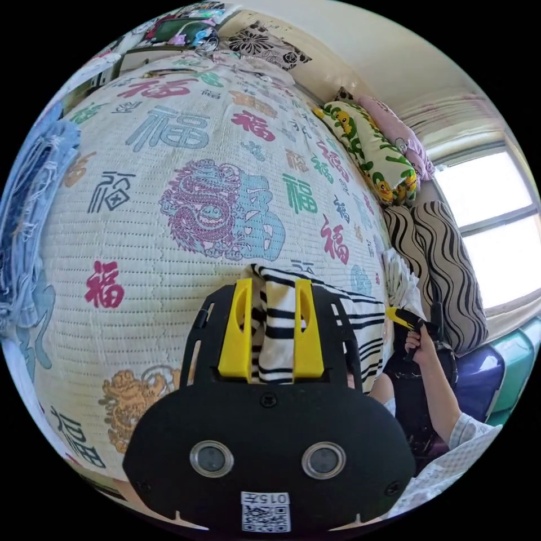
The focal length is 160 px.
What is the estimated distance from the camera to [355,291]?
442 mm

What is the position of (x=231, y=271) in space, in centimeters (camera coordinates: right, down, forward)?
(-6.1, -0.7, 23.2)

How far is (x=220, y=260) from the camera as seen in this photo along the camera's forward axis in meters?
0.23

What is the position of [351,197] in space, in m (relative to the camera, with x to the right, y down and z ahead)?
(0.353, -0.354, 0.606)

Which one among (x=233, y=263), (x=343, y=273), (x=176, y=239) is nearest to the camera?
(x=176, y=239)

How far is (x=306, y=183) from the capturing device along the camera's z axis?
1.326 feet

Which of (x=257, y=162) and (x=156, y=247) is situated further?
(x=257, y=162)

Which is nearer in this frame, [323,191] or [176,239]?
[176,239]

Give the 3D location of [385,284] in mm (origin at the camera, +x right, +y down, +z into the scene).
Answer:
(575, 38, 684)

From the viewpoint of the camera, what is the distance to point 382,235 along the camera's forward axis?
0.87 m

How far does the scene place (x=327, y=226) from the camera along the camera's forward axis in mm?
415

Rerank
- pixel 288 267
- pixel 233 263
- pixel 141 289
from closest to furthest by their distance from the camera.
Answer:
pixel 141 289
pixel 233 263
pixel 288 267

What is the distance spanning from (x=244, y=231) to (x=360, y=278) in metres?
0.41

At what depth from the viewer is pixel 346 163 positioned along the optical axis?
0.78m

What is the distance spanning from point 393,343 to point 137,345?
1055 mm

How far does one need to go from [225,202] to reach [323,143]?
29.73 inches

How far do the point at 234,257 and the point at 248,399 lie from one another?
21.3 centimetres

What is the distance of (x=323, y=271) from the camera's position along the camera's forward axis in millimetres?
361

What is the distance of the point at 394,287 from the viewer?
68.0 centimetres

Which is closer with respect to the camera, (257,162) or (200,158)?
(200,158)

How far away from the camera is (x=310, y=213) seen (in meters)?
0.38

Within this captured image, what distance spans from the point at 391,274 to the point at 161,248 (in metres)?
0.92

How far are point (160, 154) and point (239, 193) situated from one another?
0.17 meters
